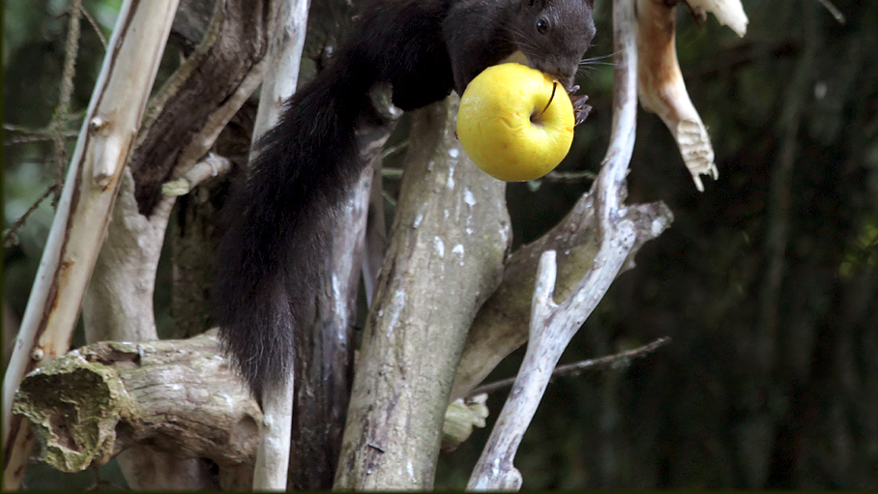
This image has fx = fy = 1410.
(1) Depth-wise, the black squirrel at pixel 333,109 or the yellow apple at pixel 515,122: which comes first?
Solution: The yellow apple
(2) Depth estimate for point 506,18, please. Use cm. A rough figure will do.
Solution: 86 centimetres
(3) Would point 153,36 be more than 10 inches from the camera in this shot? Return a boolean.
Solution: True
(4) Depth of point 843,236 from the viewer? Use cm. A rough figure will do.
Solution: 119 centimetres
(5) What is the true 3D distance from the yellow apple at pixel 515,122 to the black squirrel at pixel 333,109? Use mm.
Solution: 211 millimetres
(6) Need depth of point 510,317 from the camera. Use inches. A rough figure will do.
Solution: 36 inches
